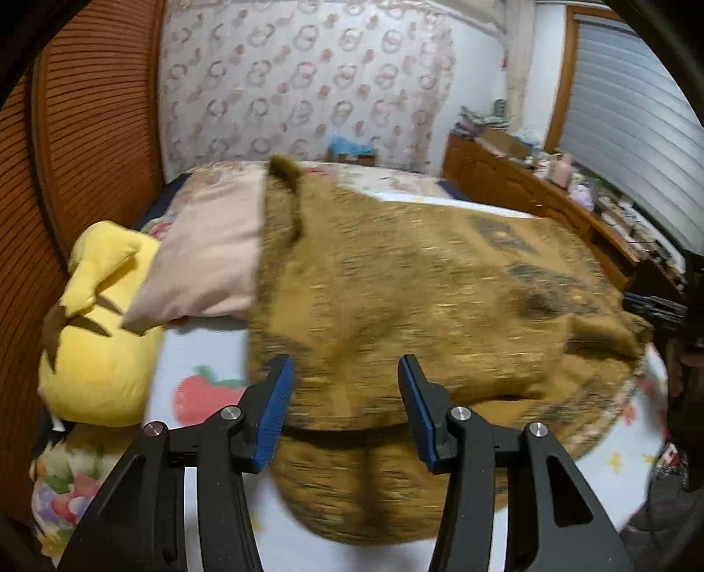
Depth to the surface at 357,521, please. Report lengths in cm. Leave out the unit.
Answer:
10.1
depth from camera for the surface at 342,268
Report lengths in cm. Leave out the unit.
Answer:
20.3
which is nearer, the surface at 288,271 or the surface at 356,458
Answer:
surface at 356,458
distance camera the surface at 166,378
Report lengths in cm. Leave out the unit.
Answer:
14.3
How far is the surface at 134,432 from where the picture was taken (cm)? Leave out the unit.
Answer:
27.9
